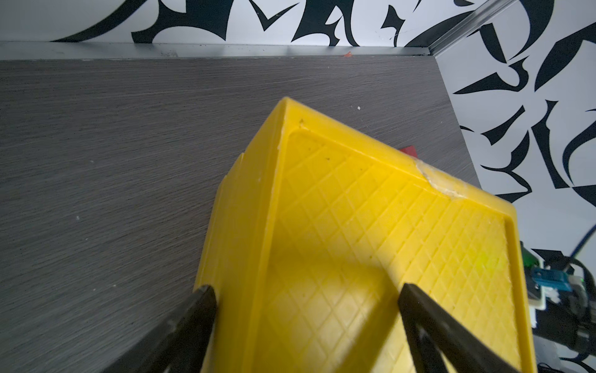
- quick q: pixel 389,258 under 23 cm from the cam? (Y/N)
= Y
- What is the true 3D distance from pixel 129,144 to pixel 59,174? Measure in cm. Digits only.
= 6.4
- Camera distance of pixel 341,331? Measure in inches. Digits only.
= 3.3
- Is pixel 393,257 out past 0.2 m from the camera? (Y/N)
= N
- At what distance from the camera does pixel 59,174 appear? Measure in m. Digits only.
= 0.208
